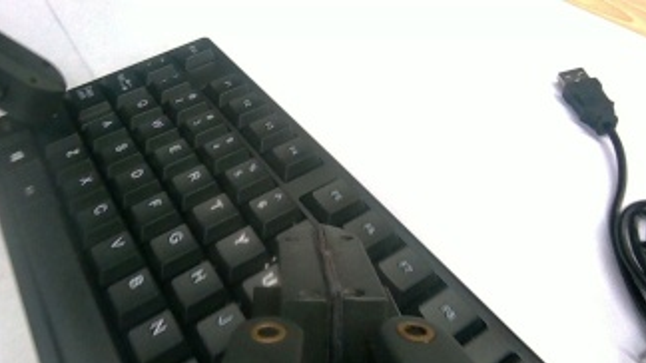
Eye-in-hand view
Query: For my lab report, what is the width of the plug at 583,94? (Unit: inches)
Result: 0.6 inches wide.
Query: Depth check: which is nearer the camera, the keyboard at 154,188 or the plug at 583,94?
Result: the keyboard
